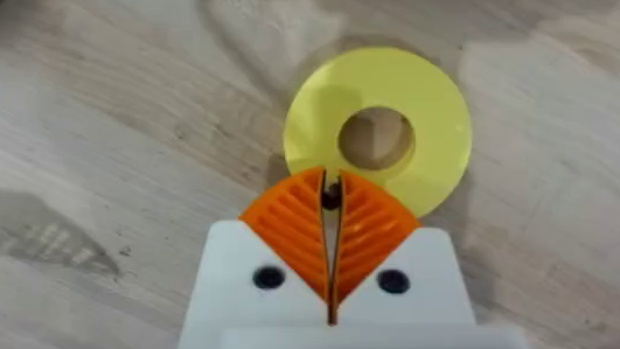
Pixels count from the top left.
- how far between the spot at pixel 96,292 and the spot at pixel 368,56
I need it in cm. No need to be exact. Use a full sentence.
- The actual distance between the spot at pixel 96,292 and the spot at pixel 368,56 is close to 21 cm.
- What's the range from the camera to the spot at pixel 25,72? I need it in cm. No need to be exact. Use a full sentence.
- The range from the camera to the spot at pixel 25,72 is 22 cm.
- Estimate the distance that separates the spot at pixel 410,111 and the spot at pixel 25,72. I need it in cm. No need to be exact. Use a full sentence.
- The segment joining the spot at pixel 410,111 and the spot at pixel 25,72 has a length of 20 cm.
- From the camera, how far is the spot at pixel 113,238? I need it in cm. No need to be exact. Use a full sentence.
- The z-distance from the camera to the spot at pixel 113,238 is 25 cm.
- What is the distance between the spot at pixel 113,238 and the spot at pixel 606,165, measured point to point? I need it in cm. No need to be exact. Use a full sentence.
- The spot at pixel 606,165 lies at a distance from the spot at pixel 113,238 of about 28 cm.
- Report the depth difference of the spot at pixel 228,207 with respect to the spot at pixel 368,56. I need it in cm. No need to be exact. Use a full sentence.
- The distance from the camera to the spot at pixel 228,207 exceeds that to the spot at pixel 368,56 by 5 cm.
- Which object, the spot at pixel 606,165 or the spot at pixel 96,292, has more distance to the camera? Use a full sentence.
- Given the spot at pixel 606,165 and the spot at pixel 96,292, the farther one from the lens is the spot at pixel 96,292.
